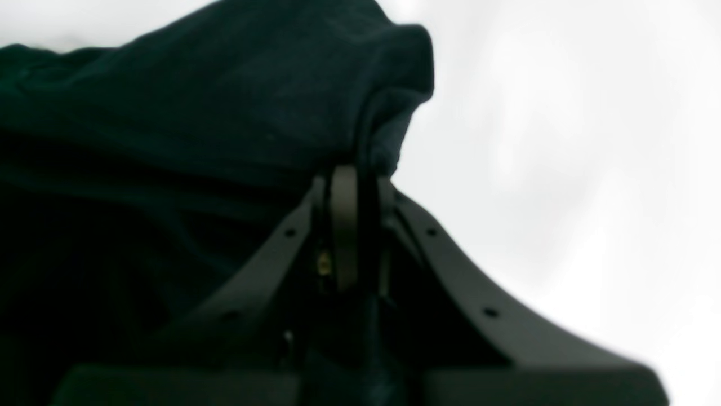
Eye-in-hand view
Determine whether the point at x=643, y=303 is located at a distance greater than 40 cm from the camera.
No.

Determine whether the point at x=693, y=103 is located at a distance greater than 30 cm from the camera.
No.

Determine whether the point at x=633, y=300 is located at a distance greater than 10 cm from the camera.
Yes.

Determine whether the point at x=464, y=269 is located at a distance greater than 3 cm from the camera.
Yes.

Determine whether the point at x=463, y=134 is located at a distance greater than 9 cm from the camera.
Yes.

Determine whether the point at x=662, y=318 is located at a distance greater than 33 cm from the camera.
No.

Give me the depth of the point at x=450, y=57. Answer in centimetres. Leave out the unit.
18

